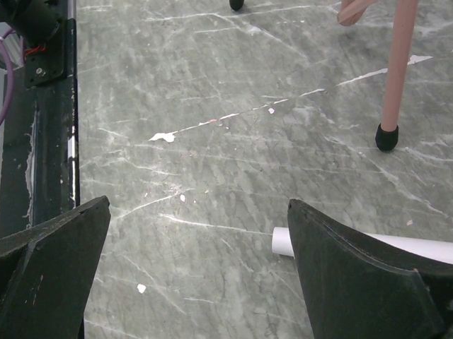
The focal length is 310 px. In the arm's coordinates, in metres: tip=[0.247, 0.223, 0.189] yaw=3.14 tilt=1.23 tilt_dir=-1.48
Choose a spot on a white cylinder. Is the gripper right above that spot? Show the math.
White cylinder: at (447, 252)
Where the gripper would land: (249, 244)
Gap right in the image ≈ 0.161 m
Gap up in the image ≈ -0.015 m
Image right, in the arm's axes = (cos(yaw), sin(yaw)) = (cos(3.14), sin(3.14)) = (-1.000, 0.002)
Image up, in the arm's axes = (-sin(yaw), cos(yaw)) = (-0.002, -1.000)
Move = gap right × image right + gap up × image up = 0.161 × (-1.000, 0.002) + (-0.015) × (-0.002, -1.000) = (-0.161, 0.015) m
Target = tip + move = (0.247, 0.223) + (-0.161, 0.015) = (0.086, 0.238) m
Length of the move = √((-0.161)² + 0.015²) = 0.162 m
Lined up (within 0.02 m)? 0.162 ≥ 0.02, so no
